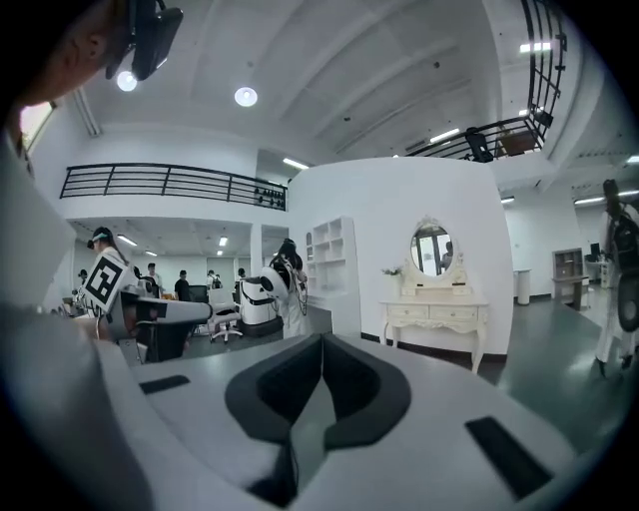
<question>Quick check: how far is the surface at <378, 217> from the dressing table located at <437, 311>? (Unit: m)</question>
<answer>About 1.404 metres</answer>
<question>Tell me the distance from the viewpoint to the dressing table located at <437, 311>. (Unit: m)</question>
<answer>About 1.062 metres</answer>
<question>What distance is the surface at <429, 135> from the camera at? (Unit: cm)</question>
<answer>About 413.5 centimetres</answer>
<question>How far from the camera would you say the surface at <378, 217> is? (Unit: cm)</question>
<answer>About 199.5 centimetres</answer>
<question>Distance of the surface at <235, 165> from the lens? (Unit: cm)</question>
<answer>About 350.5 centimetres</answer>
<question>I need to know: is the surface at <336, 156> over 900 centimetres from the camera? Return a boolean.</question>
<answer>False</answer>
